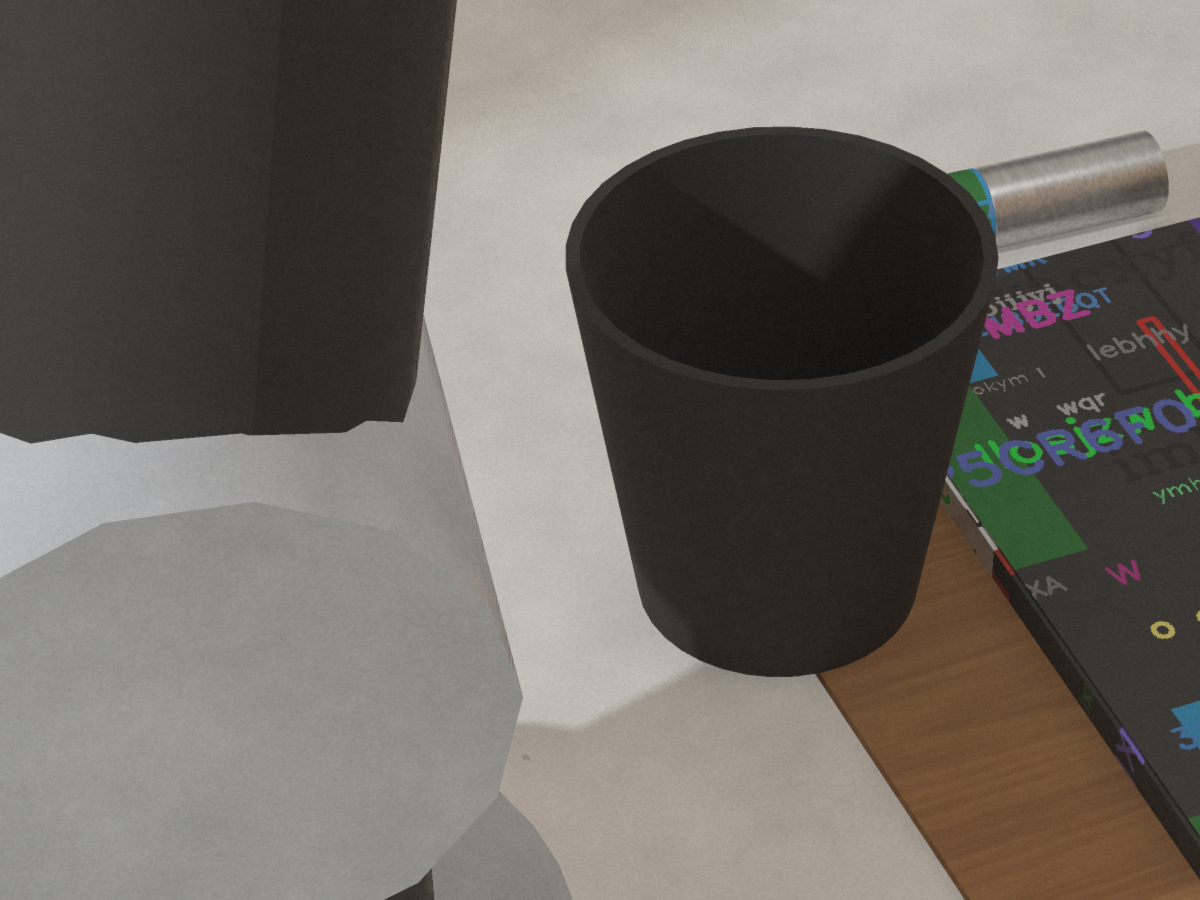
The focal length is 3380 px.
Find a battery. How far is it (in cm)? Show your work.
Pixel: (1070, 187)
Opposite edges: (1052, 150), (1070, 231)
Span in pixels = sqrt((1070 - 1052)**2 + (231 - 150)**2) = 83 px
Actual span ~ 2.1 cm
Depth = focal length * actual span / span in pixels = 3380 * 2.1 / 83 = 85.5 cm
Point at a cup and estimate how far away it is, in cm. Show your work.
Pixel: (780, 469)
Opposite edges: (682, 650), (814, 128)
Span in pixels = sqrt((814 - 682)**2 + (650 - 128)**2) = 538 px
Actual span ~ 11.6 cm
Depth = focal length * actual span / span in pixels = 3380 * 11.6 / 538 = 72.9 cm
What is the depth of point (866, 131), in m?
0.89
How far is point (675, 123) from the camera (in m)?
0.89
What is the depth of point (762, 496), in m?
0.68
